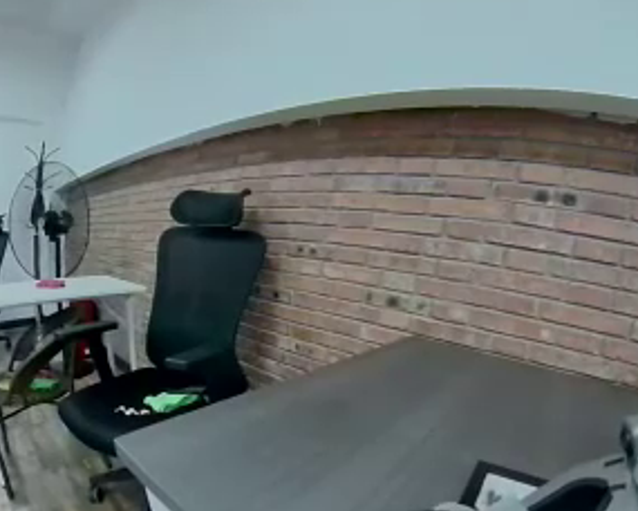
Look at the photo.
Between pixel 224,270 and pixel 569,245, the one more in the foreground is pixel 569,245.
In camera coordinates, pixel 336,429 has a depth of 42 centimetres.
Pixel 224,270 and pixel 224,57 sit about 93 centimetres from each other.
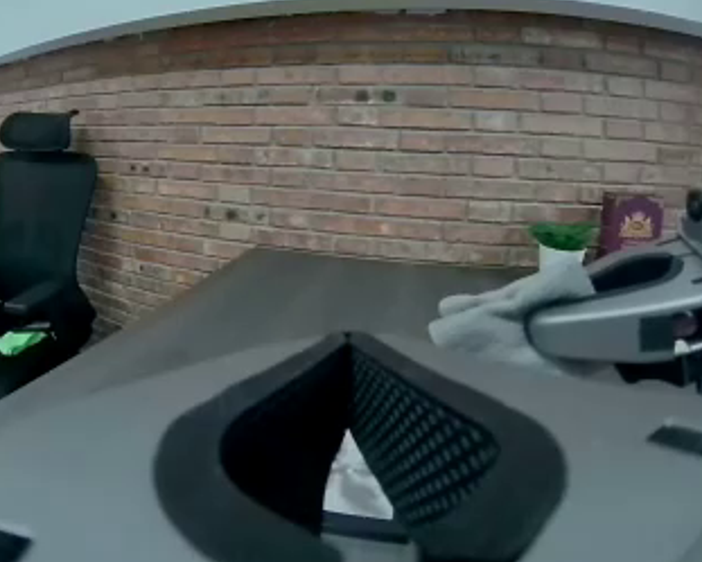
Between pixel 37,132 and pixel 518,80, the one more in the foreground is pixel 518,80.
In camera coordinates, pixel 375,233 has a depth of 94 centimetres.
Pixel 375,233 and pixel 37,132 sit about 124 centimetres from each other.
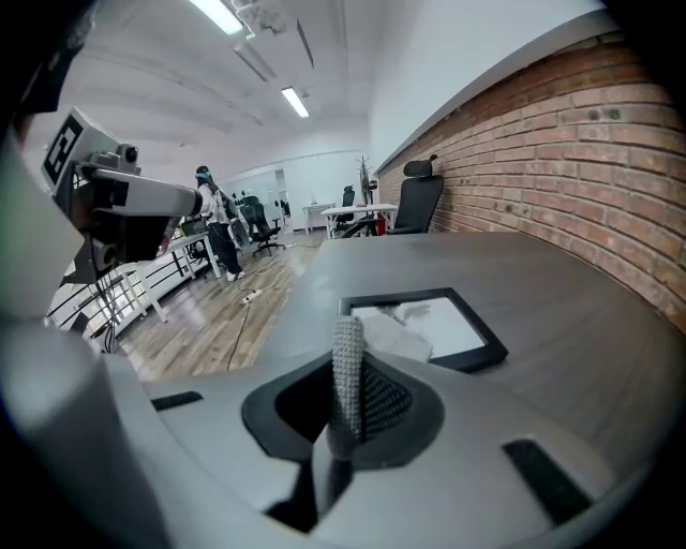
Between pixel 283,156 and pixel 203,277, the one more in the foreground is pixel 203,277.
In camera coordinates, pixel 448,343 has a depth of 13 centimetres.
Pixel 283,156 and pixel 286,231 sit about 234 centimetres from each other.
